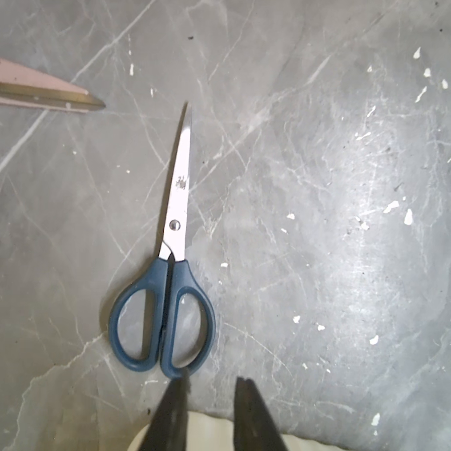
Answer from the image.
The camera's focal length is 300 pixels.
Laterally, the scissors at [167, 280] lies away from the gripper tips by 26 millimeters left.
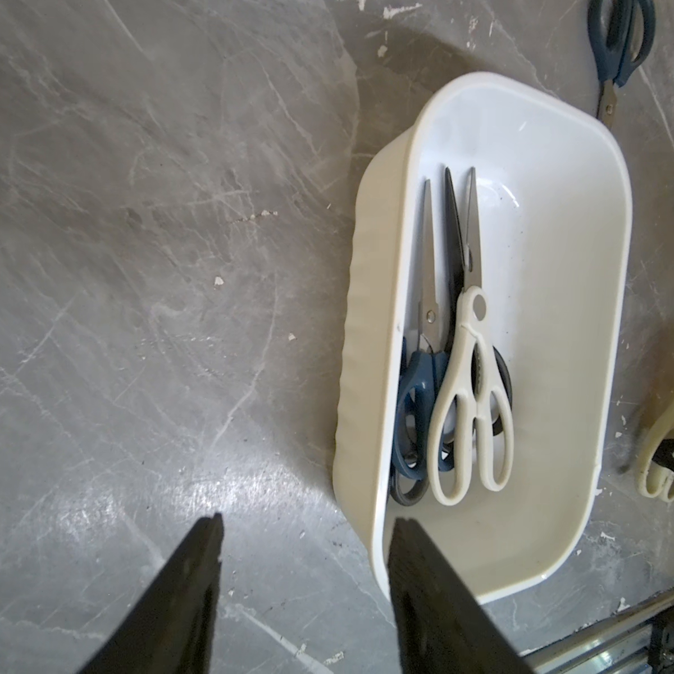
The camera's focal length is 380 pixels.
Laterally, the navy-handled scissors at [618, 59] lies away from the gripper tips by 245 millimeters right.
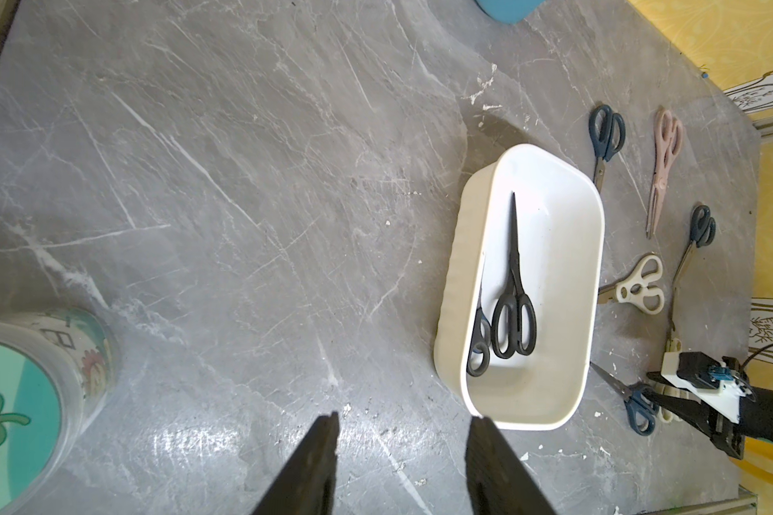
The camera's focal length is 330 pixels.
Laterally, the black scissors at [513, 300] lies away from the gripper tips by 127 millimeters right.
